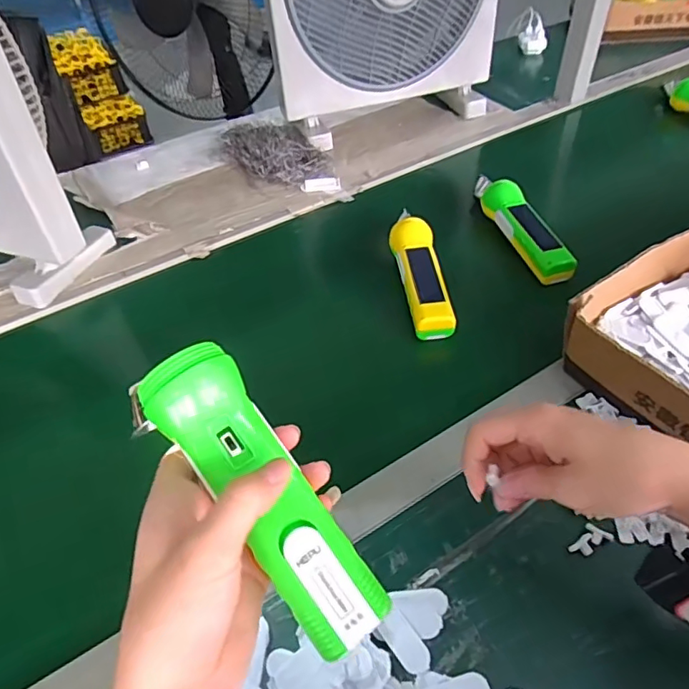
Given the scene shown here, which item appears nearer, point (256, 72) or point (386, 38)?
point (386, 38)

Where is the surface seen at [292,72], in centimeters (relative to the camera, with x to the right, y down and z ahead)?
(-8.0, -41.8, 82.4)

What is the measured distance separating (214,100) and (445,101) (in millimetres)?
523

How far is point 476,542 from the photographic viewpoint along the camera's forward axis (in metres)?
0.421

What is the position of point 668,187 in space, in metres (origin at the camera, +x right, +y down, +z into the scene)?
(0.589, -0.285, 0.974)

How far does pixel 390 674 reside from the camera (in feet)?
1.159

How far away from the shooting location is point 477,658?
1.210 ft

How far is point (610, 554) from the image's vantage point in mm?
412

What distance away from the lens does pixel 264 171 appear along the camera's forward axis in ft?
2.704

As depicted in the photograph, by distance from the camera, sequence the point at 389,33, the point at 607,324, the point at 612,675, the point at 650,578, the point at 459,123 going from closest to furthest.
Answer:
the point at 650,578 → the point at 612,675 → the point at 607,324 → the point at 389,33 → the point at 459,123

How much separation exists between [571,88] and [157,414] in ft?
3.123

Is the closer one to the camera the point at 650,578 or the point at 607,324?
the point at 650,578

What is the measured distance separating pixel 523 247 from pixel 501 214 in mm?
63

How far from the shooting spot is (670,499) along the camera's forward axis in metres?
0.292

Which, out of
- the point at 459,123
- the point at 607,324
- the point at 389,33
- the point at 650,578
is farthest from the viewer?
the point at 459,123

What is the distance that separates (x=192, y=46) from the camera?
1014 millimetres

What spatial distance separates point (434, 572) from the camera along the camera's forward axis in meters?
0.410

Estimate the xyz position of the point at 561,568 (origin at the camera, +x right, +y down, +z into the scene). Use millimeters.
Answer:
(166, 172, 411)

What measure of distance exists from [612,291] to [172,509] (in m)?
0.447

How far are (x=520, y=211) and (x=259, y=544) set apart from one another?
563mm

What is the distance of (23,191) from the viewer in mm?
569

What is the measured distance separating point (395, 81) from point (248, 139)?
268 millimetres

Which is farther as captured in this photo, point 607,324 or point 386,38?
point 386,38
